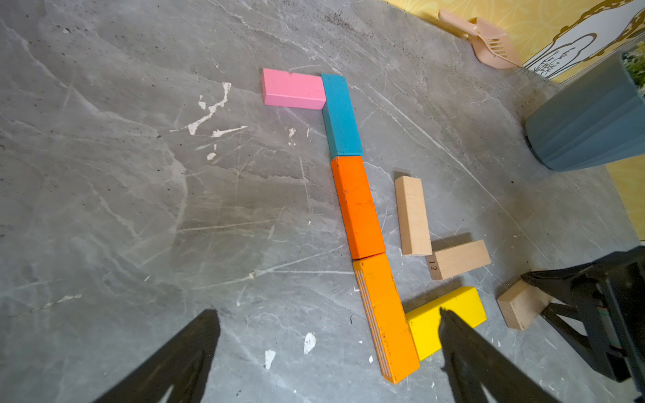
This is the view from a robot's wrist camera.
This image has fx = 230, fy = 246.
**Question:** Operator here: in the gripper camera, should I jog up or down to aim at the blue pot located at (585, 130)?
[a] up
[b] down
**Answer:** a

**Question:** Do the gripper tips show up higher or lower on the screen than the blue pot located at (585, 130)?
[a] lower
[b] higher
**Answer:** a

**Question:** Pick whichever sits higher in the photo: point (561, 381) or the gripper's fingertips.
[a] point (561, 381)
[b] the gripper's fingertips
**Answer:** b

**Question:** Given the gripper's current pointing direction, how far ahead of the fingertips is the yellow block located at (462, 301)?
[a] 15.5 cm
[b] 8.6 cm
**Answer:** b

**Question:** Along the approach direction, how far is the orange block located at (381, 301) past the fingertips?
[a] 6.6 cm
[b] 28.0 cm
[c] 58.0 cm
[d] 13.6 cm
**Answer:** a

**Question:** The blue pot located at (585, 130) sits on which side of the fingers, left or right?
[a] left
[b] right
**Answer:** b

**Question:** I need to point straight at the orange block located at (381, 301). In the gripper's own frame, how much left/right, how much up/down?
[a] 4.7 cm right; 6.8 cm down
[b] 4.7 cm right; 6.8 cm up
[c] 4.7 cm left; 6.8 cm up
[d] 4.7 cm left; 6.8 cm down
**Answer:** a

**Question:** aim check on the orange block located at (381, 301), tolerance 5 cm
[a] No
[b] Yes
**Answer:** a

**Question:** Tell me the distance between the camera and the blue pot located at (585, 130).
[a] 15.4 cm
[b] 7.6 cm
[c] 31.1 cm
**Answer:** c

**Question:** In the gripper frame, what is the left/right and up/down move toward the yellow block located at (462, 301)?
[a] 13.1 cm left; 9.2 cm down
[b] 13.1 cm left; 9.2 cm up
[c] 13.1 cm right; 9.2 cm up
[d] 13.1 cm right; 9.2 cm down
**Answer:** d

